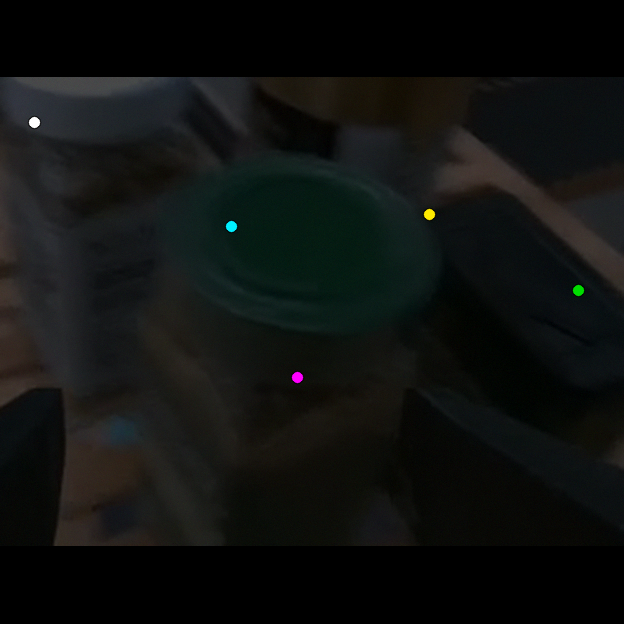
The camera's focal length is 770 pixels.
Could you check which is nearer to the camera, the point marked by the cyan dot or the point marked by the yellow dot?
point marked by the cyan dot
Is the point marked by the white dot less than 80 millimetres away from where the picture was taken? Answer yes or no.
no
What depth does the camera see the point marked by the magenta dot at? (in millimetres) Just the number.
128
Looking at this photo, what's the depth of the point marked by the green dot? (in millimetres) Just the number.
170
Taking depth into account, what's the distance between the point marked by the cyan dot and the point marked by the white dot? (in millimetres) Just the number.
60
